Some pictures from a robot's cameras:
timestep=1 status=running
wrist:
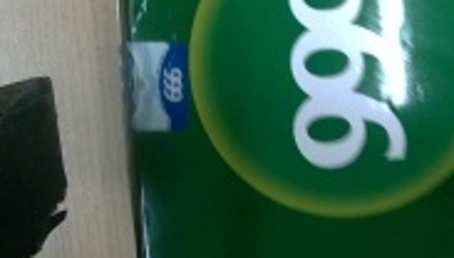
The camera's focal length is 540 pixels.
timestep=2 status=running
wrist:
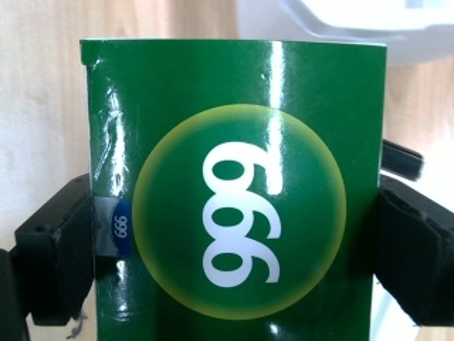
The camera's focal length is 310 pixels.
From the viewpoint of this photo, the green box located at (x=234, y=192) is 3.1 inches away.
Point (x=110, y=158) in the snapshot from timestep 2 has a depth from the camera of 3.0 inches.
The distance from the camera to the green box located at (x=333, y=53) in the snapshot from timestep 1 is 3.6 inches.
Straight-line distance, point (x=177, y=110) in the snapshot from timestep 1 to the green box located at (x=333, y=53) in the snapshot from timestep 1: 1.1 inches.
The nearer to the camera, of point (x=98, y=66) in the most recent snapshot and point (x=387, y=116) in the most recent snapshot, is point (x=98, y=66) in the most recent snapshot.
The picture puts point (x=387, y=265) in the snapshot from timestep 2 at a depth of 3.3 inches.
